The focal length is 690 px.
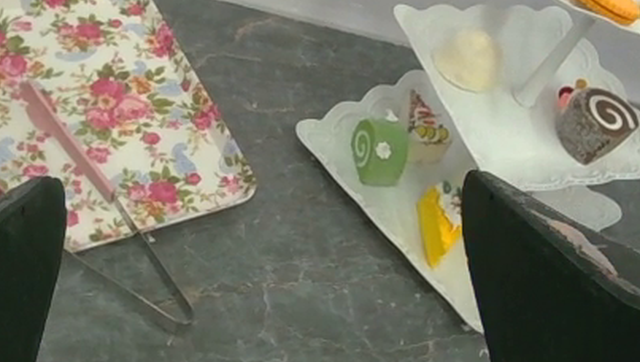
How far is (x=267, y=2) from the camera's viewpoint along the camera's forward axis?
771 millimetres

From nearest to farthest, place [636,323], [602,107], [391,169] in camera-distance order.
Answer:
1. [636,323]
2. [602,107]
3. [391,169]

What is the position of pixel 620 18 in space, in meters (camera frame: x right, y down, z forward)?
(0.192, -0.105, 0.445)

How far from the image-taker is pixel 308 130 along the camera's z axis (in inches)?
25.14

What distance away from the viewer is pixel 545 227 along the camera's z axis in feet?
0.37

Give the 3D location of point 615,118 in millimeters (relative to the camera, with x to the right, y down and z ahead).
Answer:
(230, -50, 552)

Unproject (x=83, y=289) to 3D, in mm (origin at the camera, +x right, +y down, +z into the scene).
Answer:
(-173, 79, 500)

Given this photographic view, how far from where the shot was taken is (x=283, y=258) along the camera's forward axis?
22.53 inches

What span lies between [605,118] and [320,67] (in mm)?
297

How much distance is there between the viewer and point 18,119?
56.3 cm

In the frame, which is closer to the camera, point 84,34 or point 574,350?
point 574,350

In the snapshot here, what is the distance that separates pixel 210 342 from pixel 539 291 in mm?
424

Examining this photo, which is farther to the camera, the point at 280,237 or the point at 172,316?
the point at 280,237

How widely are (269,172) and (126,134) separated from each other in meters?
0.13

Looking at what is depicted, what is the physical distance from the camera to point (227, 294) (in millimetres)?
536

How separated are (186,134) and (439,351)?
280 mm

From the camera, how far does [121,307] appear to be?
1.646 ft

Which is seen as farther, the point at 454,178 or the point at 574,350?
the point at 454,178

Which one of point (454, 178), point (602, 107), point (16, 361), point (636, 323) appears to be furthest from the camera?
point (454, 178)

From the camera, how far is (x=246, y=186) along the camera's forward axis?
0.60 meters

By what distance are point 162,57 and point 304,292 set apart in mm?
272

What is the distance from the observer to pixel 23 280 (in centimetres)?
12.2

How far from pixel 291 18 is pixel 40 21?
0.900ft
